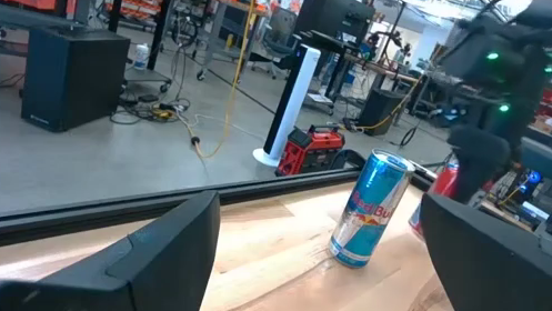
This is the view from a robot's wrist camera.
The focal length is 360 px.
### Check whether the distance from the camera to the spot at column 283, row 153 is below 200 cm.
no

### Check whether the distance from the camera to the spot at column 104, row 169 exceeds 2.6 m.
no

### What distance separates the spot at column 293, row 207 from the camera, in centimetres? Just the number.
50.9

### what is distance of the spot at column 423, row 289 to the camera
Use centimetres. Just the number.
42.7

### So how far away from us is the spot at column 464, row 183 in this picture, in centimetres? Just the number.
44.2

